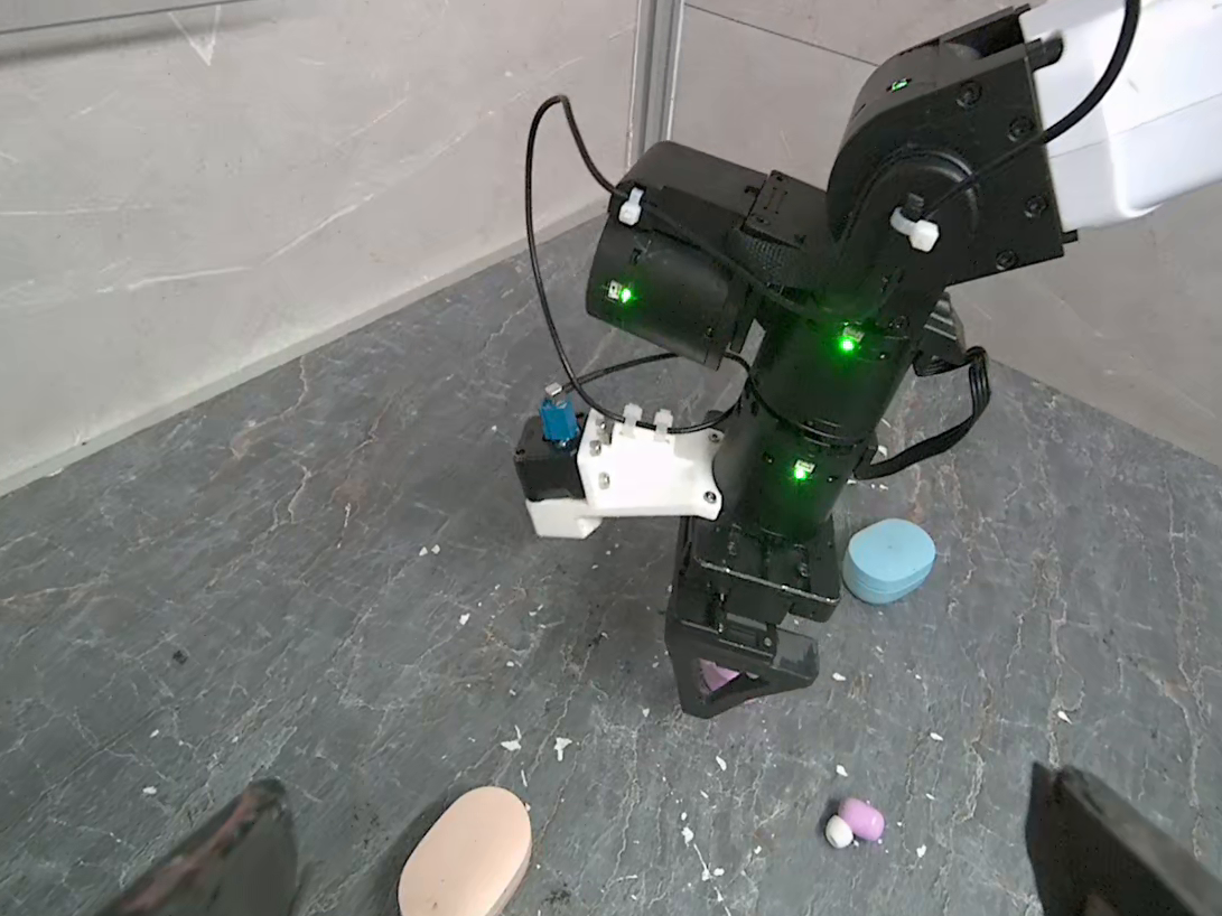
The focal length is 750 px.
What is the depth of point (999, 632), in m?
0.459
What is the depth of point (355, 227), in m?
0.609
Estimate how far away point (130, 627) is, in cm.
39.6
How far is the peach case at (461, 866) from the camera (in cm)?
30.6
